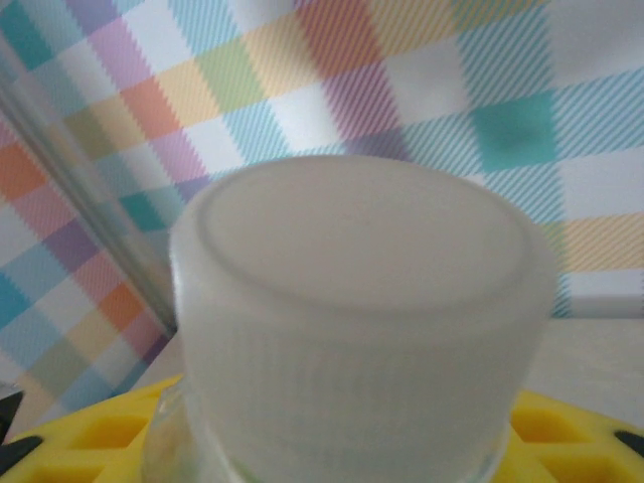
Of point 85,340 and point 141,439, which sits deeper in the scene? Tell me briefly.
It would be point 85,340.
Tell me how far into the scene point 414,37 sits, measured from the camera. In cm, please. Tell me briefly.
Roughly 45.6 cm.
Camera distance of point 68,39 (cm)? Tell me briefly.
It's 62.9 cm away.
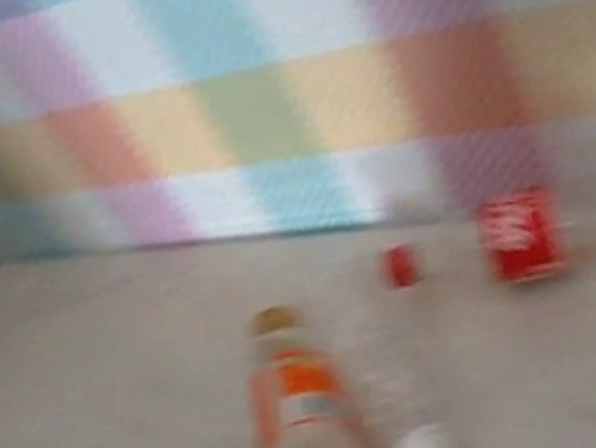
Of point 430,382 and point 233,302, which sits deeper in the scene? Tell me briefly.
It would be point 233,302.
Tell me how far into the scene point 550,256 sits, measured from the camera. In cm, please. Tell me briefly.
Roughly 57.5 cm.
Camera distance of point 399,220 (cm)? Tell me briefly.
It's 73.3 cm away.
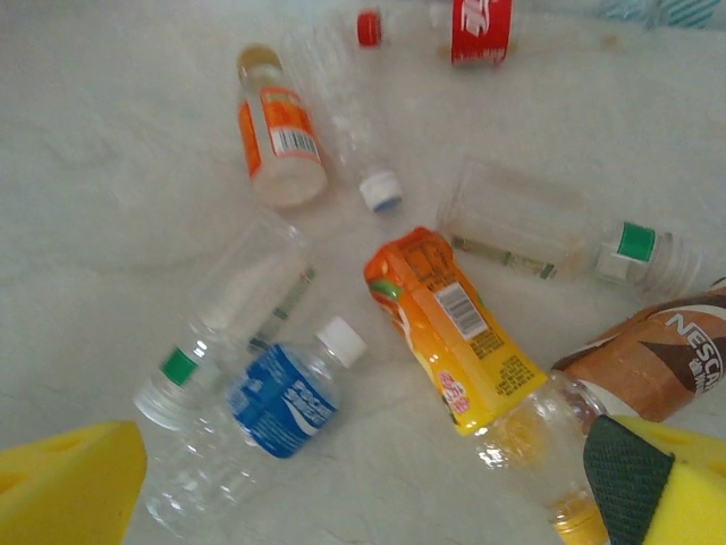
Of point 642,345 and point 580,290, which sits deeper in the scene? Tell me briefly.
It would be point 580,290.
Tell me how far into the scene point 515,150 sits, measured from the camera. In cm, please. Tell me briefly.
Roughly 36.6 cm.
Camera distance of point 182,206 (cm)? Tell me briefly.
It's 40.3 cm away.
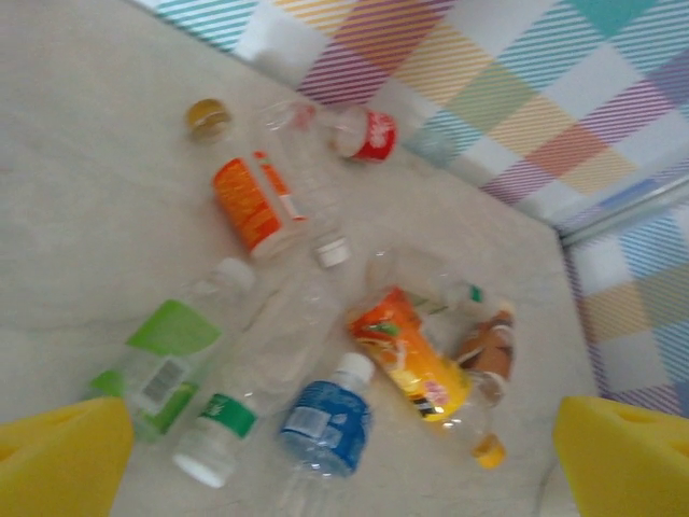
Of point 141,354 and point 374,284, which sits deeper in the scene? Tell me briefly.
It would be point 374,284.
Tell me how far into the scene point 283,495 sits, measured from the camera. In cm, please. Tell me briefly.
Roughly 32.5 cm.
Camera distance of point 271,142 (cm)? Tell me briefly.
It's 38.6 cm away.
